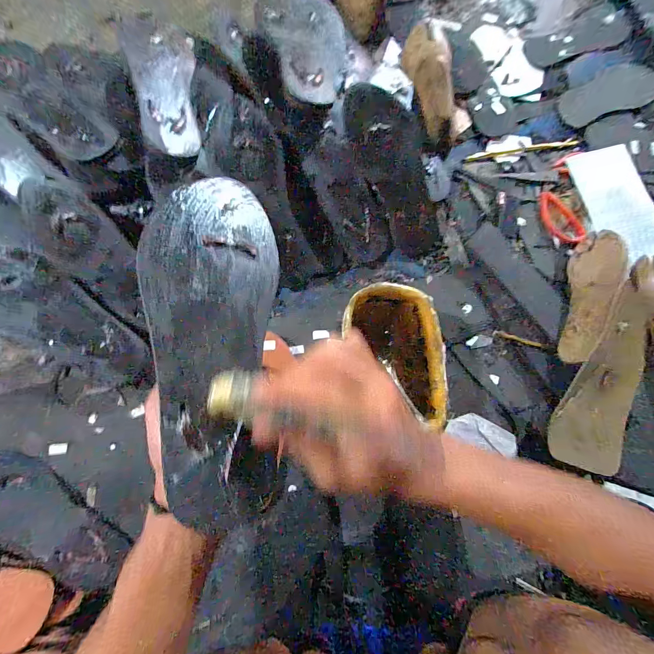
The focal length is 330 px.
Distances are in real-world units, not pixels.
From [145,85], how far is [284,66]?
0.589 ft

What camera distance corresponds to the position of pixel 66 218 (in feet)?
1.379

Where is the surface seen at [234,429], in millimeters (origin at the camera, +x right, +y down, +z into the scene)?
(-62, 68, 222)

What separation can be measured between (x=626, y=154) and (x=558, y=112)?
0.464ft

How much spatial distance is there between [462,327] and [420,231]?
0.557ft

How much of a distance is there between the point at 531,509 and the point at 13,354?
67.3cm

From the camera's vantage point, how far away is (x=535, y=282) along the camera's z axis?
539 millimetres

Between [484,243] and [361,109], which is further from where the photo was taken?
[484,243]

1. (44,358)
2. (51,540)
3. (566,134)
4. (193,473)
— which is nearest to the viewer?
(193,473)

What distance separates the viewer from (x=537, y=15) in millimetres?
633

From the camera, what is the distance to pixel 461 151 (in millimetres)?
569

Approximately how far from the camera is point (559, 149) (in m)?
0.590

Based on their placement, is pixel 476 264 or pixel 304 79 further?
pixel 476 264

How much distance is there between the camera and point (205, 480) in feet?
0.680

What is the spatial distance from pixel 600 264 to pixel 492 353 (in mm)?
211

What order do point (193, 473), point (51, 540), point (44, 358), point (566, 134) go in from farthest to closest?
point (566, 134), point (44, 358), point (51, 540), point (193, 473)

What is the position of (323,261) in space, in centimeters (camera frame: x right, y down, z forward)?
(-0.5, -10.1, 51.4)

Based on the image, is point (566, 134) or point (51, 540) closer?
point (51, 540)

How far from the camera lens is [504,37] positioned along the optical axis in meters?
0.611

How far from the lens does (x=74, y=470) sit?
46.7cm

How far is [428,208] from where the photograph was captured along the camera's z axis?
536 mm

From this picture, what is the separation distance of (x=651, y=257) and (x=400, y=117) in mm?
489

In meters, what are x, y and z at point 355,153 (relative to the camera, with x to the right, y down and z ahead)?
(0.041, -0.251, 0.478)
